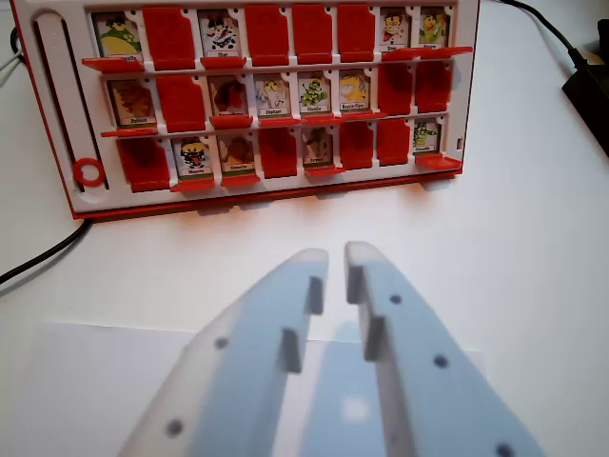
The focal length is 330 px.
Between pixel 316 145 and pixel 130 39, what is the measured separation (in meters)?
0.140

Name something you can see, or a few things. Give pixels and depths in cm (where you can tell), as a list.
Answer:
- thin black cable (39, 259)
- open white-figure card (273, 95): 24.2 cm
- open yellow-figure card (354, 90): 25.2 cm

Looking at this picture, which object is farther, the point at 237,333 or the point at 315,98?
the point at 315,98

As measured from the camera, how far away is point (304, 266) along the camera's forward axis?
0.093 metres

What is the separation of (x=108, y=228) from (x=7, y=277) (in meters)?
0.066

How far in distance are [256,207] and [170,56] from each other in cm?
11.8

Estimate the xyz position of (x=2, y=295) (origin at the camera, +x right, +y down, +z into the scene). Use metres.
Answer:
(-0.202, 0.051, 0.215)

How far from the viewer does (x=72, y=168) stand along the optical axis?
0.223 m

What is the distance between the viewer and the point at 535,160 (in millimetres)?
313

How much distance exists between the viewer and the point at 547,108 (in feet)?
1.140

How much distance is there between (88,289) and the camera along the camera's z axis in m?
0.223

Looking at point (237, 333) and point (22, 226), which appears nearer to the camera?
point (237, 333)

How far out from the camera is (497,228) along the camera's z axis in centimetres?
27.6

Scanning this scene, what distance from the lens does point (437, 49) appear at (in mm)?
254

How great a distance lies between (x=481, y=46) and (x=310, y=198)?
29.2 cm

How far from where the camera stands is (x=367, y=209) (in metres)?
0.273

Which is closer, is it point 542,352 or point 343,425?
point 343,425

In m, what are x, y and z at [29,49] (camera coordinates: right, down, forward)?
(-0.168, -0.102, 0.195)
